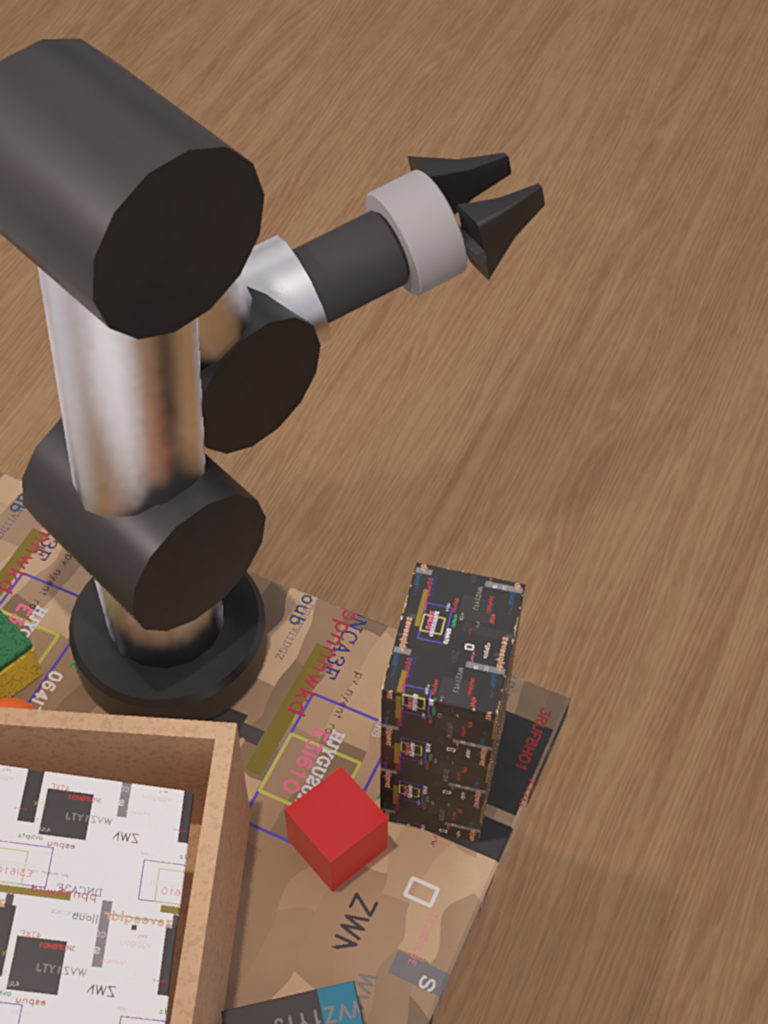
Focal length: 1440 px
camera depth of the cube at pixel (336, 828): 33.7 inches
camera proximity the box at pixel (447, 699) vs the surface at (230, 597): The box at pixel (447, 699)
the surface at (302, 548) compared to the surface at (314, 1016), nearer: The surface at (314, 1016)
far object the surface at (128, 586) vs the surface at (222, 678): The surface at (222, 678)
